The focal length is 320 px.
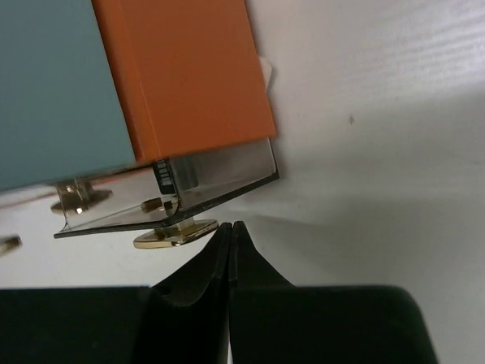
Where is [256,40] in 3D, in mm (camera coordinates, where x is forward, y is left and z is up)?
(143, -7, 63)

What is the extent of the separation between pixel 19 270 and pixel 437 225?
1.572 feet

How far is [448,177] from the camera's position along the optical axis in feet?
0.362

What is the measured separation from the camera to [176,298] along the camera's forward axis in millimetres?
65

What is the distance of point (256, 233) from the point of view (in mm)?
167

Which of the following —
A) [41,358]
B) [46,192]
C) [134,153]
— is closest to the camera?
[41,358]

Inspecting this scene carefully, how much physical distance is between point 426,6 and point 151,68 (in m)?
0.091

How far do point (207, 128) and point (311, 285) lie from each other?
0.308 feet

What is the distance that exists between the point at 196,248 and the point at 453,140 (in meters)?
0.145

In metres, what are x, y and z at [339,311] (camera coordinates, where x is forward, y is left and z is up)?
(0.032, -0.010, -0.013)

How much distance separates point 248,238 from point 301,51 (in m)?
0.079

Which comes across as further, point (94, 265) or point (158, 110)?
point (94, 265)

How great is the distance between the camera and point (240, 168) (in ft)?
0.476

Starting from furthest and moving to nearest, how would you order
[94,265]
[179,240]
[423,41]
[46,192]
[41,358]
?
[46,192] → [94,265] → [179,240] → [423,41] → [41,358]

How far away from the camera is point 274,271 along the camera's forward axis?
0.288 ft

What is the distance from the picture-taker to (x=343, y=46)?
4.80 inches

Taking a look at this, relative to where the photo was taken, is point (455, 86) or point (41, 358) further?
point (455, 86)

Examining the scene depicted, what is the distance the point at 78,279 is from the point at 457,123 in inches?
12.94

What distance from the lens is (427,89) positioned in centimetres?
10.9

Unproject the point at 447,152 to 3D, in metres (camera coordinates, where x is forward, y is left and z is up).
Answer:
(0.109, -0.071, 0.010)

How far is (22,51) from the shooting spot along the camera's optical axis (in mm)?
67

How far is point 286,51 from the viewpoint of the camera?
0.446 ft
